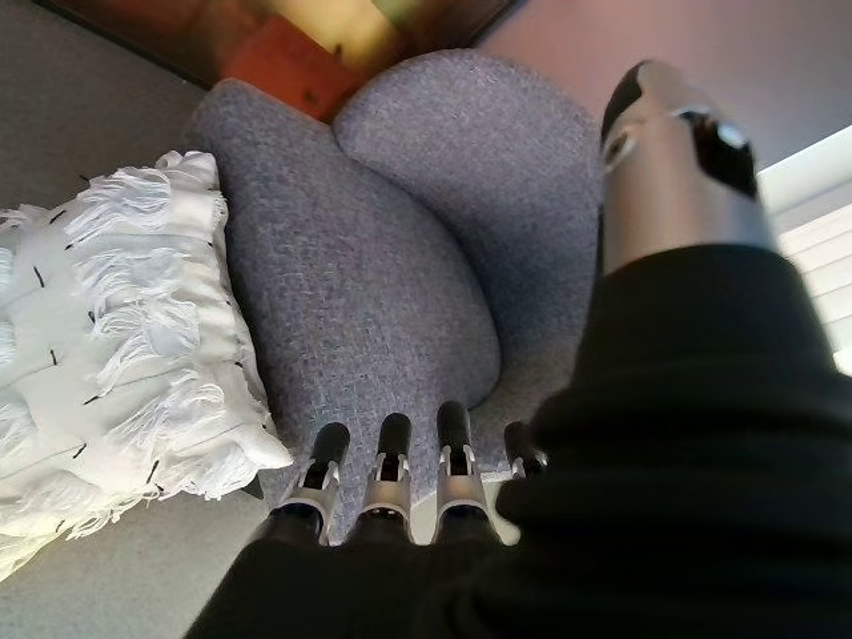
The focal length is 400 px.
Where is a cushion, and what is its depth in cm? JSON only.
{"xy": [113, 346], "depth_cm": 36.7}
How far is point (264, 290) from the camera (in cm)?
46.3
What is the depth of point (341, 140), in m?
0.66
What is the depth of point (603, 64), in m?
0.94
